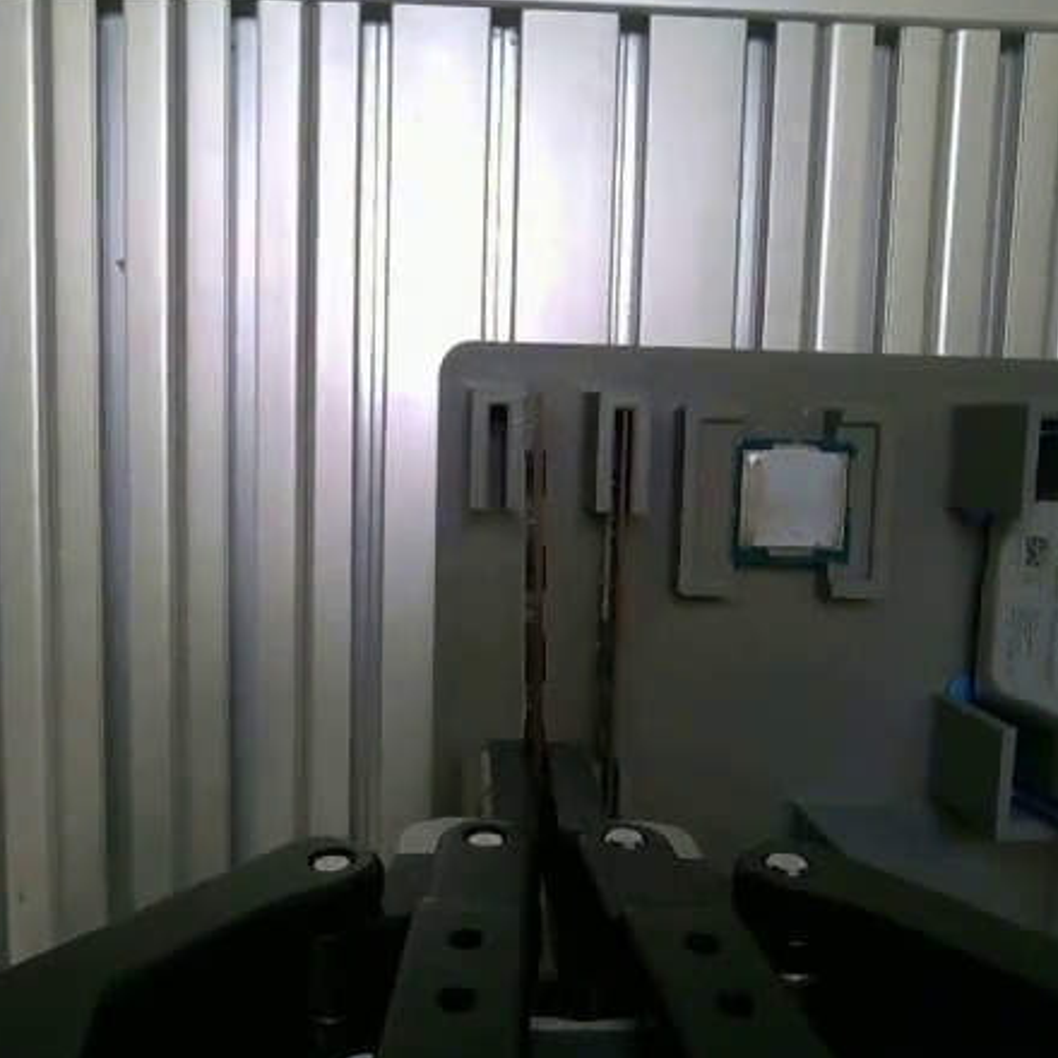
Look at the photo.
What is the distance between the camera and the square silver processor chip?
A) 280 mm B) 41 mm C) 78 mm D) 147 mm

A)

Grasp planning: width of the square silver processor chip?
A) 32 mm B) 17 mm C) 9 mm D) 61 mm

A)

